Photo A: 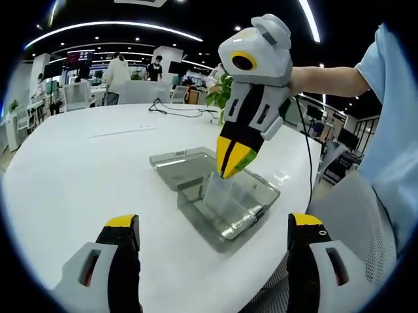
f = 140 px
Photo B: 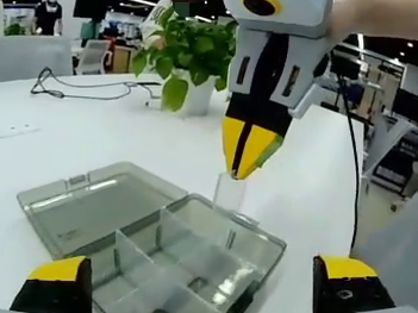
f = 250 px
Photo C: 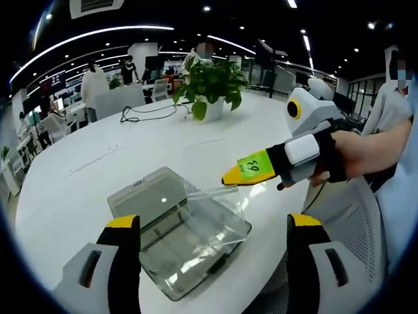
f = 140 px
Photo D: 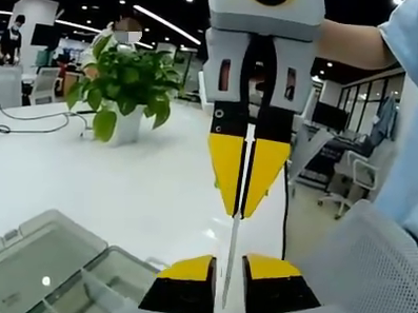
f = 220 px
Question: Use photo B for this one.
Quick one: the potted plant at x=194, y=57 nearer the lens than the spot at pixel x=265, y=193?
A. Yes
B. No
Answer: B. No

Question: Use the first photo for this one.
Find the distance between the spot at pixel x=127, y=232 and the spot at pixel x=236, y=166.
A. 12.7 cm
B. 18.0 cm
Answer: A. 12.7 cm

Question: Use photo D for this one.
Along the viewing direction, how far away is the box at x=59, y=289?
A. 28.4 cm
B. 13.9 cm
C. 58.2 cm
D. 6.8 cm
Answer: B. 13.9 cm

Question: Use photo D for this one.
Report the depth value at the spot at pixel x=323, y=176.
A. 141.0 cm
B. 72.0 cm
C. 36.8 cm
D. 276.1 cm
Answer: D. 276.1 cm

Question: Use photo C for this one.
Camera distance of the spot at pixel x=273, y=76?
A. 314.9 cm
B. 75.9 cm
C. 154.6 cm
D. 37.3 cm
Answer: C. 154.6 cm

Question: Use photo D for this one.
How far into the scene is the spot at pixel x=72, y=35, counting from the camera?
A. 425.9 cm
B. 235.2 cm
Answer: A. 425.9 cm

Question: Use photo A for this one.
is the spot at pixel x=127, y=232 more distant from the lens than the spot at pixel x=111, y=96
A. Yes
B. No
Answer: B. No

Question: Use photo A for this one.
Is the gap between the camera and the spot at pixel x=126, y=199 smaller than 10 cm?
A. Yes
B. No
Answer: B. No

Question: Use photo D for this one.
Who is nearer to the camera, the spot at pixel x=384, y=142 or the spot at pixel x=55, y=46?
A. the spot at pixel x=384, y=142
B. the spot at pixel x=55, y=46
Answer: A. the spot at pixel x=384, y=142

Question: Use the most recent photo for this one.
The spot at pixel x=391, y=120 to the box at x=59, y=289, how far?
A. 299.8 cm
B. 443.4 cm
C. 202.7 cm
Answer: A. 299.8 cm

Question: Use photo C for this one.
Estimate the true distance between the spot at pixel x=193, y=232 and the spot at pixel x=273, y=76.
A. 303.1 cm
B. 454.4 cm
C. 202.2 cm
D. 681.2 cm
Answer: C. 202.2 cm

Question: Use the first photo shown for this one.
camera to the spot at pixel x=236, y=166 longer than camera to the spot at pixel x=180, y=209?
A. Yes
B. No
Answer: B. No

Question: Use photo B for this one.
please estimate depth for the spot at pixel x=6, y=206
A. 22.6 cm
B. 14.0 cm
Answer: A. 22.6 cm

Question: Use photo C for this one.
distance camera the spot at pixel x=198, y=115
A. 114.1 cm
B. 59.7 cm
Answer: B. 59.7 cm

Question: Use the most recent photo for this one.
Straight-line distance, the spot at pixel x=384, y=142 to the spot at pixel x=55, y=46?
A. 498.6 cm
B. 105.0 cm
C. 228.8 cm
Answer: A. 498.6 cm

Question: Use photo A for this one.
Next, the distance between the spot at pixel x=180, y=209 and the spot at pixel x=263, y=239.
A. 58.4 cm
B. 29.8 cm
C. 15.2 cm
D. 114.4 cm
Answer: C. 15.2 cm

